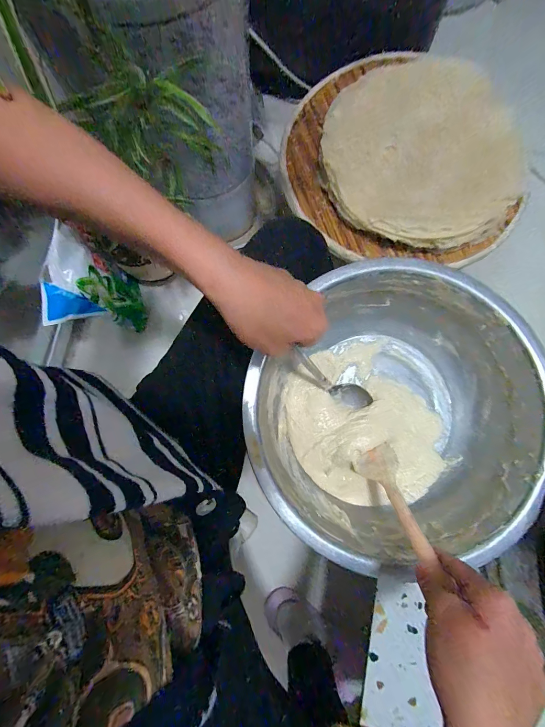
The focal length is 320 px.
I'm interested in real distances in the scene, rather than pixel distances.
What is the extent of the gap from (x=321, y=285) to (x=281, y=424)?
18.8 cm

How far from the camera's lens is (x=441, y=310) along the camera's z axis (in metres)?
0.419

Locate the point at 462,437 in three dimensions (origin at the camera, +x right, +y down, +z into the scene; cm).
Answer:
(26.0, 10.1, 43.6)

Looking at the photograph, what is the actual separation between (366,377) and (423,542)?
0.218 metres

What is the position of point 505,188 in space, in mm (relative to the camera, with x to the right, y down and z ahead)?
(423, -318, 581)

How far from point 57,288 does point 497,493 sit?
0.777m

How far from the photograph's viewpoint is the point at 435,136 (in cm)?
62.5

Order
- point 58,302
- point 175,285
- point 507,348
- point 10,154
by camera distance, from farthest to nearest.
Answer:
1. point 175,285
2. point 58,302
3. point 507,348
4. point 10,154

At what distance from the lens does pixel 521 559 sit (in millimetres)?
352

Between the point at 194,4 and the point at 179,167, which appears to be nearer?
the point at 194,4

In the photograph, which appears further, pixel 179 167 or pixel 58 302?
pixel 58 302

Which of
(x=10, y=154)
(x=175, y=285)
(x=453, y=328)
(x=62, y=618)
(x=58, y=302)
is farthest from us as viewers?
(x=175, y=285)

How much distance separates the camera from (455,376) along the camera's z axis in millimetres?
449

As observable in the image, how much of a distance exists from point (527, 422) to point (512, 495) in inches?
3.47

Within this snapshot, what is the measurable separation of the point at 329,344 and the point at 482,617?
33.0 centimetres

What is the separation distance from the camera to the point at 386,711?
0.394 metres

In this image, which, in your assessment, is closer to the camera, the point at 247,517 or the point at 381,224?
the point at 381,224

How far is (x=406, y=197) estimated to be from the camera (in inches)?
24.02

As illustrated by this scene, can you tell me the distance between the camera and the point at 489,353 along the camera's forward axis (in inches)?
16.09

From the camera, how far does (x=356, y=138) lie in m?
0.632

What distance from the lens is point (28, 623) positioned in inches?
5.65

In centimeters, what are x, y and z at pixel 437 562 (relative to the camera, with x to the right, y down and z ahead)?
(14.6, 17.6, 28.1)

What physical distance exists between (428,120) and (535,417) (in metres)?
0.595
